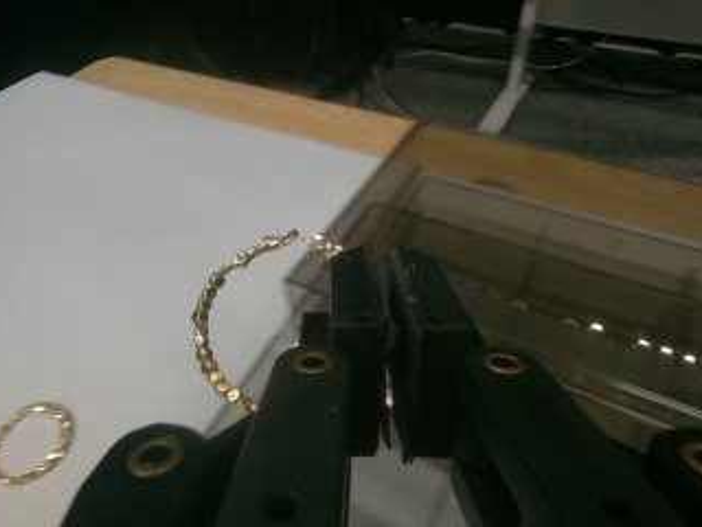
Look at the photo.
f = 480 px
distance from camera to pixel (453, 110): 1596 mm
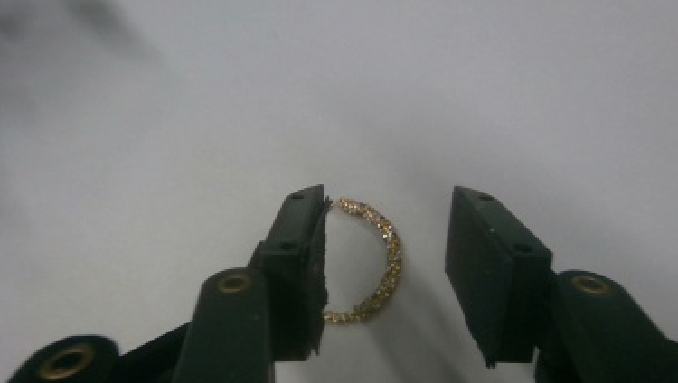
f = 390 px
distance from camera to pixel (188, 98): 189 mm
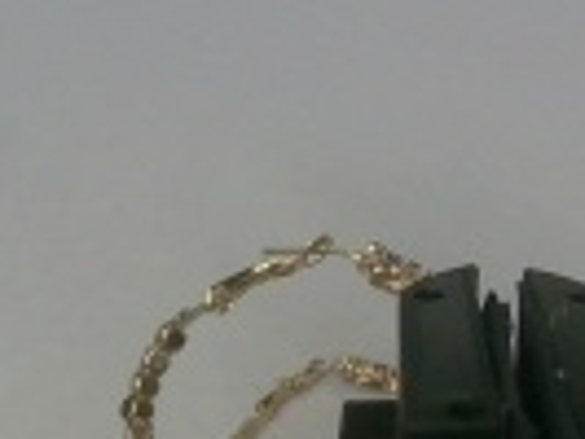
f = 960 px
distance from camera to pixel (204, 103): 242 mm
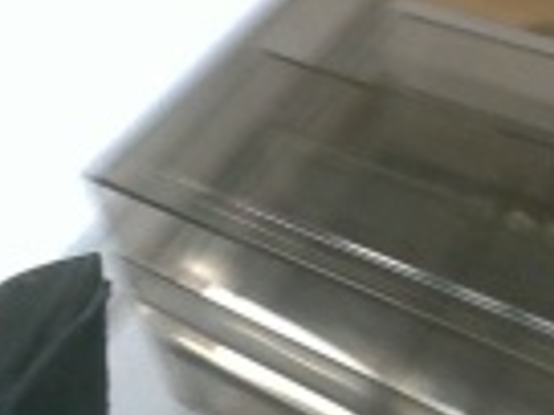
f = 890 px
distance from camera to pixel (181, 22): 424 mm
